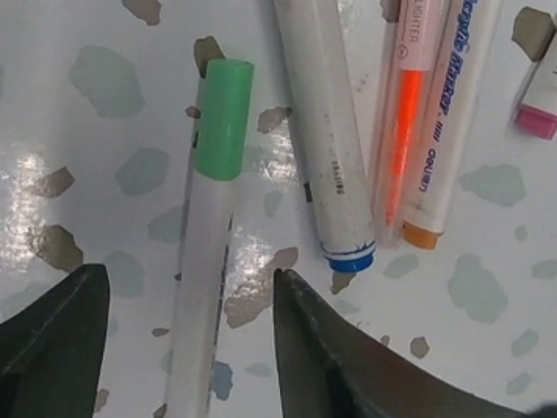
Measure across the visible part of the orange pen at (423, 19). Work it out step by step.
Actual size ~ 1.1 cm
Endpoints: (400, 16), (442, 22)
Size in the image = sqrt((442 - 400)**2 + (22 - 16)**2) = 42 px
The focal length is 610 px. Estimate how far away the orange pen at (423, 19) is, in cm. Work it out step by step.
Distance = focal length * actual size / size in the image = 610 * 1.1 / 42 = 16.0 cm
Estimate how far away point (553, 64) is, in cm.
16.7
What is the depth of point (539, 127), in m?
0.169
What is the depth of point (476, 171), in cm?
18.0
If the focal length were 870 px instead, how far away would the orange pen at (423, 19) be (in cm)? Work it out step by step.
Distance = focal length * actual size / size in the image = 870 * 1.1 / 42 = 22.8 cm
